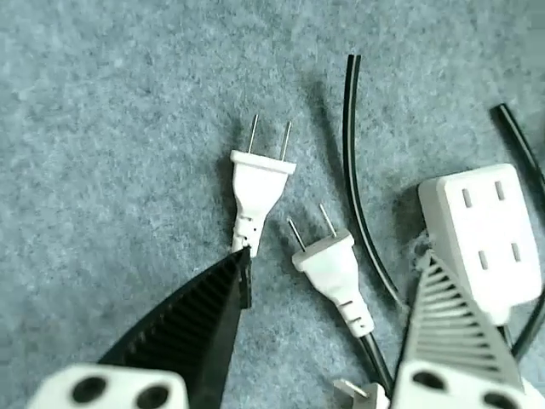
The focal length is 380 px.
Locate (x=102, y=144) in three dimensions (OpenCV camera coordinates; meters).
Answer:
(-0.065, -0.023, 0.146)

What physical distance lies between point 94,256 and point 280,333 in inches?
3.07

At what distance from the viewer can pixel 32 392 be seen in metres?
0.152

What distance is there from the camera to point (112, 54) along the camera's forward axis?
0.145 m

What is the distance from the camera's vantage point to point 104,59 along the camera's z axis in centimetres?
14.5

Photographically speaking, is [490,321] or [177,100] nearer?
[490,321]

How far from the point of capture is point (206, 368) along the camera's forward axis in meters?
0.084

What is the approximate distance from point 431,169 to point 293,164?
5.6 cm

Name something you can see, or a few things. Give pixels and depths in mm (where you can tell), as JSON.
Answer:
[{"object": "black cable", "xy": [353, 170]}, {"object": "white outlet socket", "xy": [484, 236], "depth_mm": 129}]

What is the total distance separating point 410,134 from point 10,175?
15.3 centimetres

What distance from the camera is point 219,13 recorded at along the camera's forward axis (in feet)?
0.478

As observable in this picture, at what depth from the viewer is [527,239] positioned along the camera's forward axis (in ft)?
0.422

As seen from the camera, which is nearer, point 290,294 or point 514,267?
point 514,267

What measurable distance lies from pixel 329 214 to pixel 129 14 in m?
0.107

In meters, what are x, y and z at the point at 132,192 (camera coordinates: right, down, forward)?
(-0.054, -0.005, 0.148)

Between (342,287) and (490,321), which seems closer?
(490,321)

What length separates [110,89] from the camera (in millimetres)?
146

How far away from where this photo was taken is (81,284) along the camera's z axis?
149 millimetres
